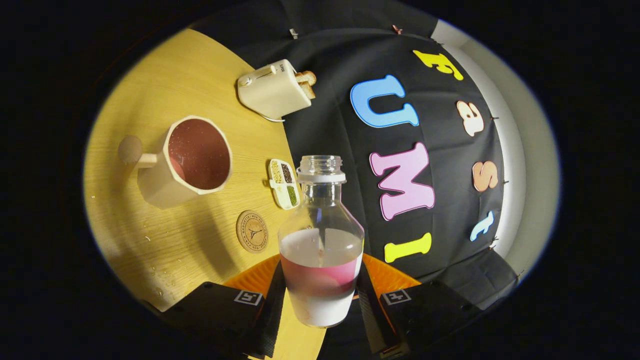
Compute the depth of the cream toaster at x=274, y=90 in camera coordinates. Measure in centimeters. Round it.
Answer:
Roughly 33 centimeters.
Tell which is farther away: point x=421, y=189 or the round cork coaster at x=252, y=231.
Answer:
Point x=421, y=189.
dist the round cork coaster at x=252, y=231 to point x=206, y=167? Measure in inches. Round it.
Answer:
Roughly 7 inches.
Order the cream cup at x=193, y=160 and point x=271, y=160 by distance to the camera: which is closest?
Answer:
The cream cup at x=193, y=160.
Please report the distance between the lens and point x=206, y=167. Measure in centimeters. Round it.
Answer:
Roughly 15 centimeters.
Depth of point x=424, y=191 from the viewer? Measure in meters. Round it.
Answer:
Roughly 0.69 meters.
